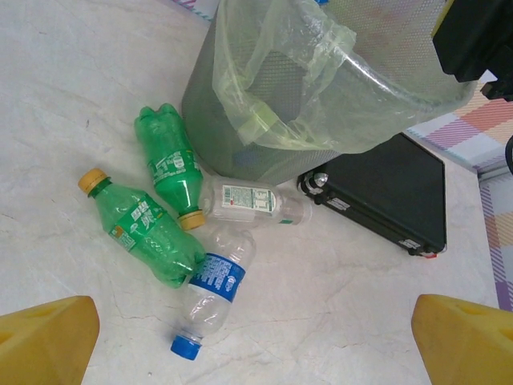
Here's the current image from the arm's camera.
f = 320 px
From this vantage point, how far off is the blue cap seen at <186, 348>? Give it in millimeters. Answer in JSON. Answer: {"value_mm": 338}
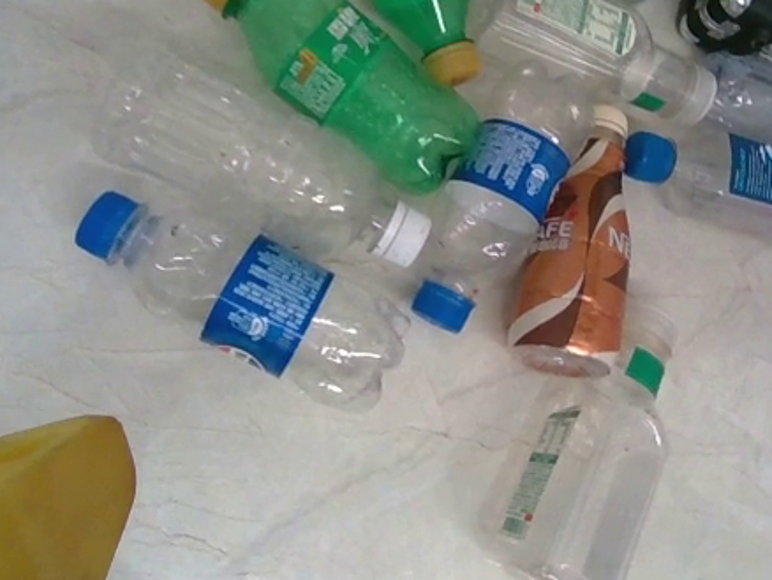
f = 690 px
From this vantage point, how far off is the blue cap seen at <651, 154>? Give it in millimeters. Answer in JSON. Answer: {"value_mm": 423}
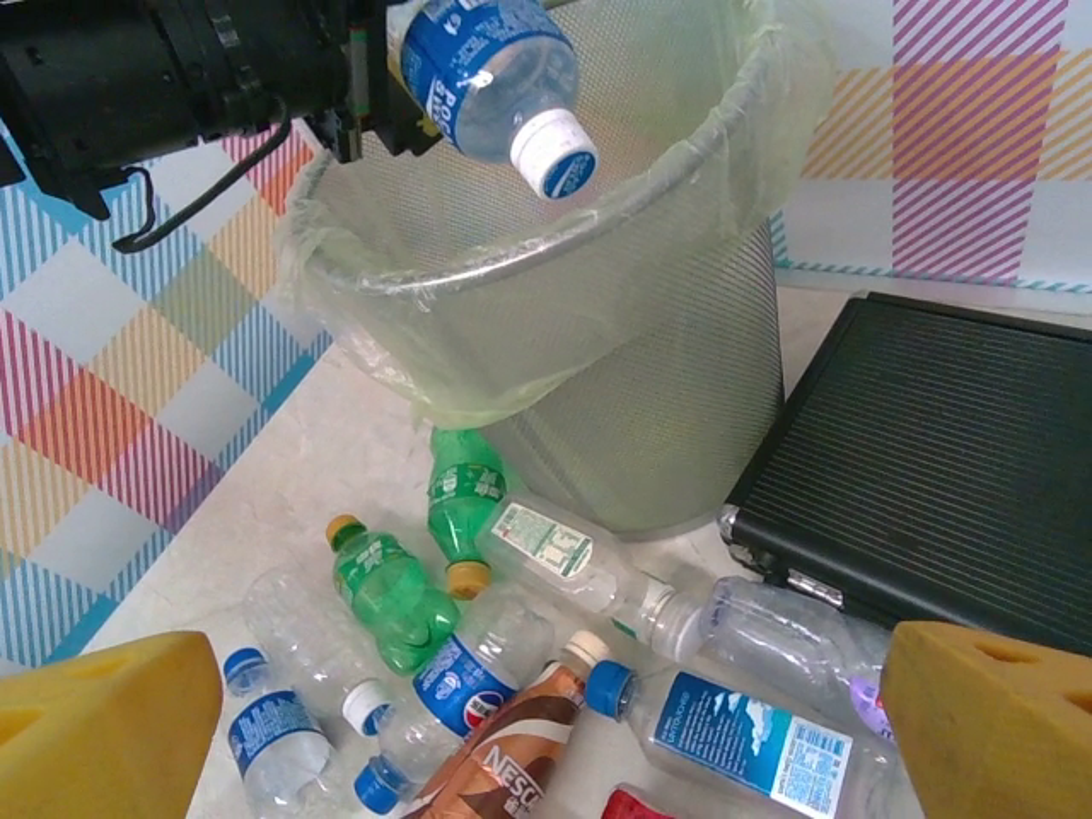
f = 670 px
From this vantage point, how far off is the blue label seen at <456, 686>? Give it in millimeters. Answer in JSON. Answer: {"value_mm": 411}
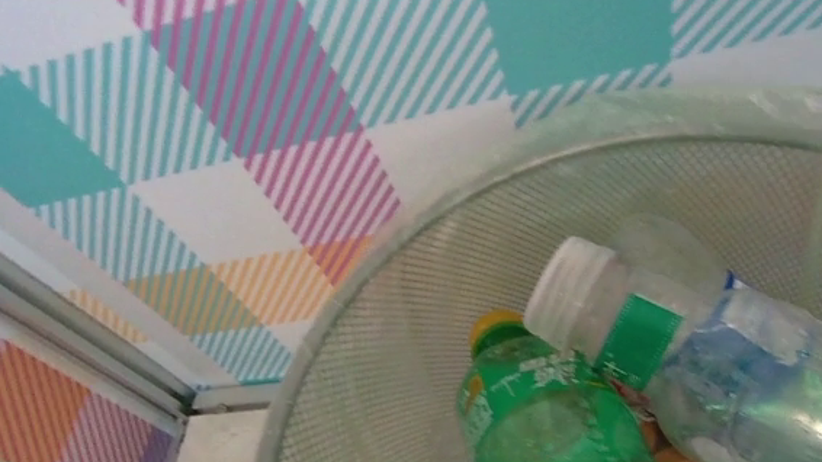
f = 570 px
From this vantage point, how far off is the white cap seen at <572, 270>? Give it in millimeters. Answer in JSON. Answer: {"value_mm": 196}
